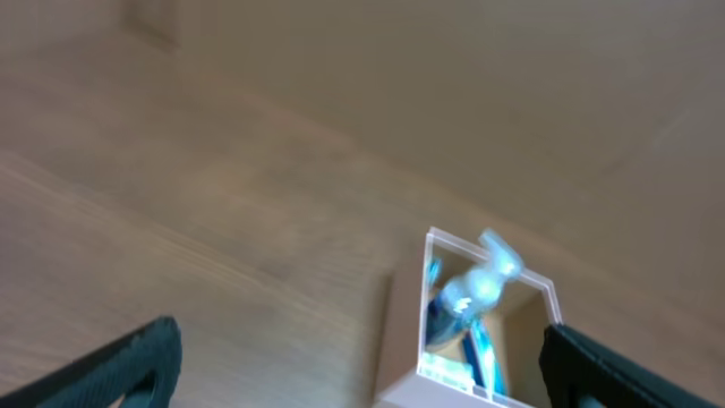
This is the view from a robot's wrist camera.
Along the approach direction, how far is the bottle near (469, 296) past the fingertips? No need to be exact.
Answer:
24 centimeters
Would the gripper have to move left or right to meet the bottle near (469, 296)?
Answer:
right
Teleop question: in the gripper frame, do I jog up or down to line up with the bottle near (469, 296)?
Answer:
down
